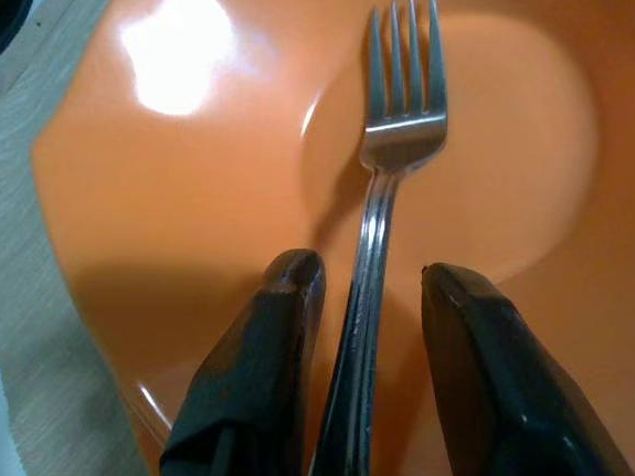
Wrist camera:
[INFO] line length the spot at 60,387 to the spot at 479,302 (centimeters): 19.2
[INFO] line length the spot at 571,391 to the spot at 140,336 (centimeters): 9.8
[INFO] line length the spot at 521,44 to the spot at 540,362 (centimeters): 10.5
